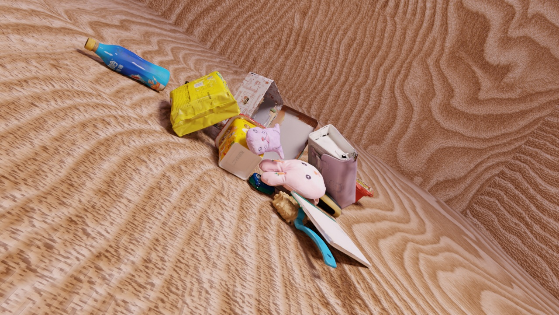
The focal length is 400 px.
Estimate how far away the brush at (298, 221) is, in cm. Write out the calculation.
Edge pixels: (274, 196), (336, 266)
Actual span across the line of sight ≈ 18.6 cm
Span in pixels = √((336 - 274)² + (266 - 196)²) = 94 px
Distance from the camera = focal length · actual span / span in pixels = 400 · 18.6 / 94 = 79.1 cm
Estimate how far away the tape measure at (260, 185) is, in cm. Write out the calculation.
Edge pixels: (251, 175), (272, 194)
Actual span across the line of sight ≈ 6.4 cm
Span in pixels = √((272 - 251)² + (194 - 175)²) = 28 px
Distance from the camera = focal length · actual span / span in pixels = 400 · 6.4 / 28 = 91.4 cm
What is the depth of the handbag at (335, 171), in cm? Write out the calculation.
Edge pixels: (312, 132), (355, 202)
Actual span across the line of sight ≈ 22.4 cm
Span in pixels = √((355 - 312)² + (202 - 132)²) = 82 px
Distance from the camera = focal length · actual span / span in pixels = 400 · 22.4 / 82 = 109.3 cm
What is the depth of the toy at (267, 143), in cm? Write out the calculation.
Edge pixels: (246, 141), (280, 141)
Actual span across the line of sight ≈ 7.5 cm
Span in pixels = 280 - 246 = 34 px
Distance from the camera = focal length · actual span / span in pixels = 400 · 7.5 / 34 = 88.2 cm
